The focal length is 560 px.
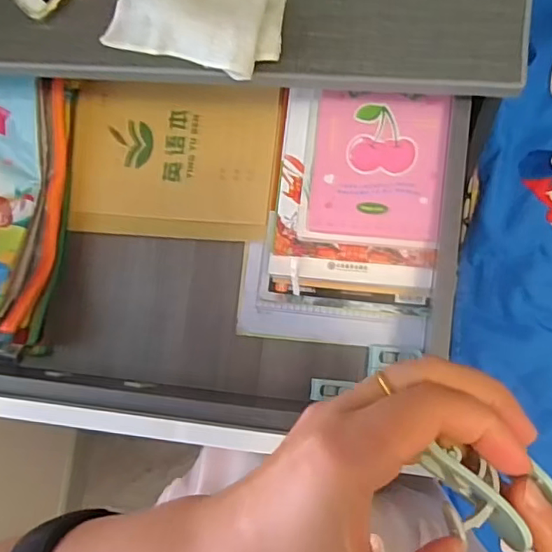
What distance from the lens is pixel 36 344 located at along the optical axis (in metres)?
0.67

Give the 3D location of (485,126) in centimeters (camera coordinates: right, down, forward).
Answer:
(28.1, -19.7, 72.7)

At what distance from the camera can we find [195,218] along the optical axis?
2.200 ft

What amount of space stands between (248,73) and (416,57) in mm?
145

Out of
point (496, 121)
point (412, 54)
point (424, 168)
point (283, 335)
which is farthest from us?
point (496, 121)

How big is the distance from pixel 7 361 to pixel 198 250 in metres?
0.26

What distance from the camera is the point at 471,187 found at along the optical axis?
0.75m

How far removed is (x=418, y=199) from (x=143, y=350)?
0.36 m

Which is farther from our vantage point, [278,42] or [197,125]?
[197,125]

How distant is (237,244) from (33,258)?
229mm

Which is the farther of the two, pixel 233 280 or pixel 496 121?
pixel 496 121

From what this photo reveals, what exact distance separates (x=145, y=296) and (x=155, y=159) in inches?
6.46

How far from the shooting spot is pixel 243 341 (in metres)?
0.63

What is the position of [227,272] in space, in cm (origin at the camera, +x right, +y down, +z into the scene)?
(-5.4, -0.3, 65.7)

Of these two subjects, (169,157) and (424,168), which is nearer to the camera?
(424,168)

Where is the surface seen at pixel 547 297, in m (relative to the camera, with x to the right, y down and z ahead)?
(0.356, 0.029, 0.695)

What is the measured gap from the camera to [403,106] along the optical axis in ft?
1.78

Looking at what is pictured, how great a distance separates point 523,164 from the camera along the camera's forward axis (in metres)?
0.71

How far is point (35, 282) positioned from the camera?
2.125ft

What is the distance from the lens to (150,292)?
0.68m

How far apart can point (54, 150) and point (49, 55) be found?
145 millimetres

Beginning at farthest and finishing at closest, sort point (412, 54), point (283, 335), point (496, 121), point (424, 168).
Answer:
point (496, 121) → point (283, 335) → point (424, 168) → point (412, 54)

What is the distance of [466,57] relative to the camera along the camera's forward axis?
1.527 ft
